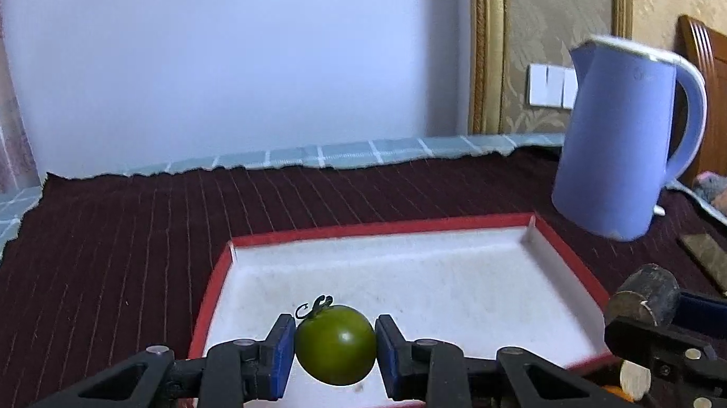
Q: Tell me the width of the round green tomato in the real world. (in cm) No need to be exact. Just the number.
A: 3
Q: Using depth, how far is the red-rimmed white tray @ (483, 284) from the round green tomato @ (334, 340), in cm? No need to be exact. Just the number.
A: 25
